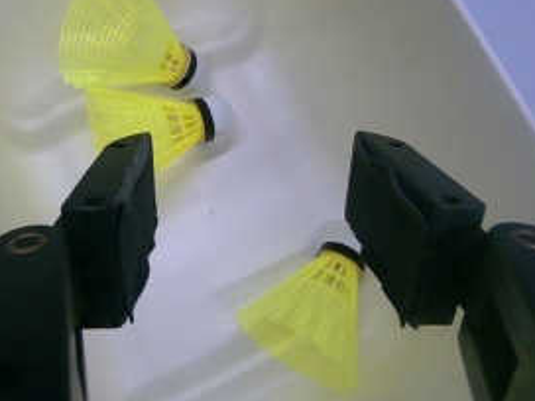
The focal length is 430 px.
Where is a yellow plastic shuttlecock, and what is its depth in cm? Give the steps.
Pixel: (181, 122)
Edges: (155, 164), (160, 99)
Size in the image = √((160 − 155)² + (164 − 99)²) = 65 px
True size ≈ 3.5 cm
Distance = focal length × true size ÷ size in the image = 430 × 3.5 ÷ 65 = 23.2 cm
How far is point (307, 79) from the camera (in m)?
0.251
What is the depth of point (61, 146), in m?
0.261
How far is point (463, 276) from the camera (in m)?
0.079
